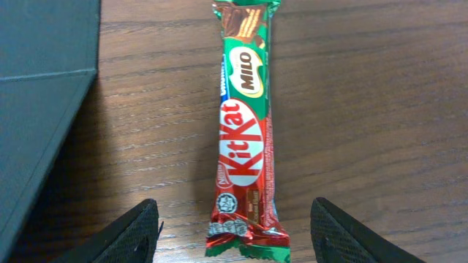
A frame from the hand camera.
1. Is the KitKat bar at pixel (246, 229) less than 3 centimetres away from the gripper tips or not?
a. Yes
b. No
a.
